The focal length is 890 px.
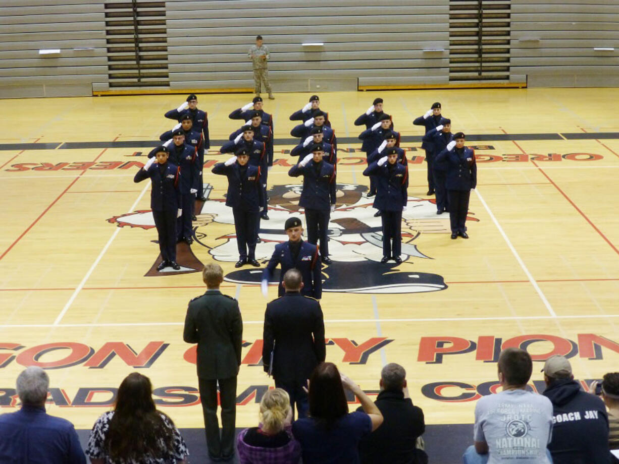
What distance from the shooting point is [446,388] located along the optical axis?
8125 mm

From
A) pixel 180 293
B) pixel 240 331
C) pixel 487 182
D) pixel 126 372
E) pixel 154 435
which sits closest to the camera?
pixel 154 435

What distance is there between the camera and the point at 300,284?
670cm

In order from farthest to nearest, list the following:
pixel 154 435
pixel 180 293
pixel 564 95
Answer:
1. pixel 564 95
2. pixel 180 293
3. pixel 154 435

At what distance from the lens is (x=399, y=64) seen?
28.1 metres

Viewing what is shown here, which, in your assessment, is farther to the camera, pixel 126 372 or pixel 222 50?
pixel 222 50

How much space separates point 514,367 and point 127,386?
6.70ft

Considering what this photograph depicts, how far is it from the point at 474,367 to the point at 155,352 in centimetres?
319

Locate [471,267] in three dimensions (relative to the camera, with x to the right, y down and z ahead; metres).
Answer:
(2.13, 0.46, 11.71)

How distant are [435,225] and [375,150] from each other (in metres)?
1.88

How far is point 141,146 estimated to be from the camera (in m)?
19.7

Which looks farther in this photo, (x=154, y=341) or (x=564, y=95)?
(x=564, y=95)

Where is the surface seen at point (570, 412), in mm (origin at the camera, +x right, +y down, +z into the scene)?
(1449, 1001, 4945)

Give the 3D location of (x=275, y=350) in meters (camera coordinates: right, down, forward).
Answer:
(-0.25, 0.89, 6.68)

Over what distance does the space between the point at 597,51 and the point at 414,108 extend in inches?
290

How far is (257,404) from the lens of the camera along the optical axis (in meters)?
7.97

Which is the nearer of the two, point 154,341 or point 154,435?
point 154,435

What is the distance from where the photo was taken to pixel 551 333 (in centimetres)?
936

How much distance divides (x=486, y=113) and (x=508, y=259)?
12026 millimetres

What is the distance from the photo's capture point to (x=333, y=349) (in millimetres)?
9039

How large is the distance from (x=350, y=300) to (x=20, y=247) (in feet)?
17.0

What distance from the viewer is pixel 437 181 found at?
1427 cm

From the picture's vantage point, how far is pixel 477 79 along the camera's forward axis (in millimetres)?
28234
